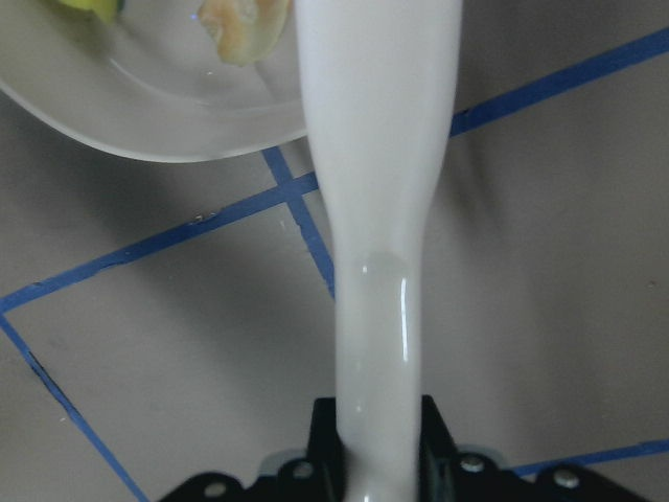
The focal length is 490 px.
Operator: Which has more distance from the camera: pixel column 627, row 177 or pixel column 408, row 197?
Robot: Pixel column 627, row 177
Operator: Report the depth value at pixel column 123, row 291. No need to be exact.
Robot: 12 inches
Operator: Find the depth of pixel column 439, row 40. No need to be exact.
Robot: 5 inches
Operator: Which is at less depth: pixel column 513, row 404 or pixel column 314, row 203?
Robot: Pixel column 314, row 203
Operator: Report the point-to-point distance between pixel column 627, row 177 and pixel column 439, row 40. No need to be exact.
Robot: 6 inches
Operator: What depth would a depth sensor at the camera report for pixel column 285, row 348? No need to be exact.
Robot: 12 inches
